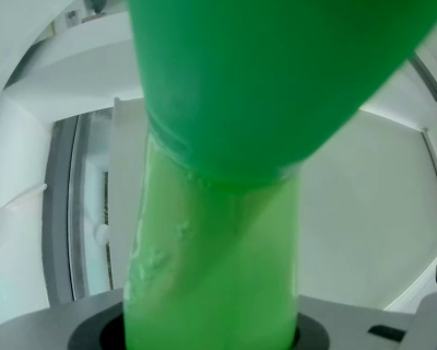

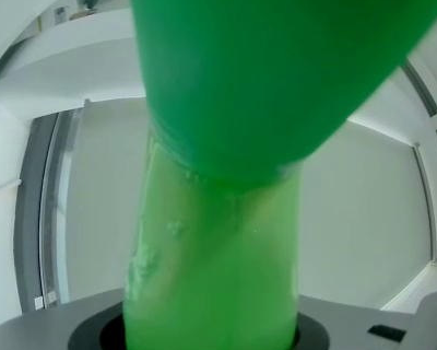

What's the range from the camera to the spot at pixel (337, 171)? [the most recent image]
Estimated at 392 mm.

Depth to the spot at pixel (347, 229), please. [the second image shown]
The camera is 342 mm from the spot at pixel (347, 229).

